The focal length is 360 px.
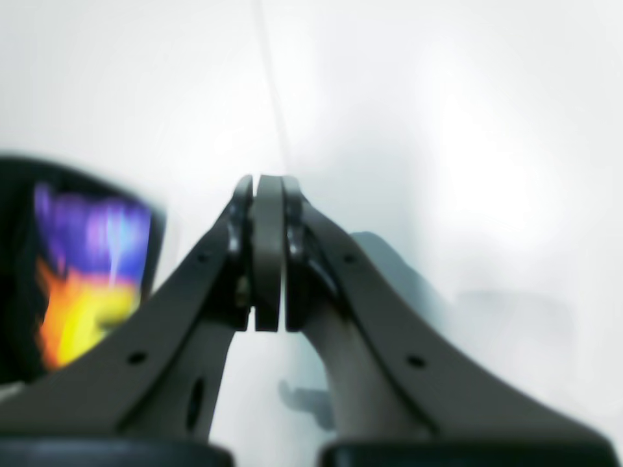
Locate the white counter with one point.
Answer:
(475,163)

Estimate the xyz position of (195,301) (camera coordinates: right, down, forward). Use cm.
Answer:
(-2.4, 1.4, 7.0)

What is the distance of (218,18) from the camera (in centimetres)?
22.6

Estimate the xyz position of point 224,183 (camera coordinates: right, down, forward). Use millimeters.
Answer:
(-58, -33, 232)

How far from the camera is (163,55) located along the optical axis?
24.2 centimetres

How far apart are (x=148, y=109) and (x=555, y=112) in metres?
0.246

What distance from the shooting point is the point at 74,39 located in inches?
10.55

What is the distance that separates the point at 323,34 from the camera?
207mm

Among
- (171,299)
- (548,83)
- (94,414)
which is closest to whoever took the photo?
(94,414)

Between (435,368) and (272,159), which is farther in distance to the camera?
(272,159)

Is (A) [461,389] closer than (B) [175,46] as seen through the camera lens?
Yes

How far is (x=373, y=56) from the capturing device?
199 millimetres

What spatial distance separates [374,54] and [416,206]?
8.7 centimetres

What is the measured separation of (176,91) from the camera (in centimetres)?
24.1

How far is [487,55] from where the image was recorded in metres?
0.184

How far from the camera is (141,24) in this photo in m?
0.246

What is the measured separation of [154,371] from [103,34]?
0.300m
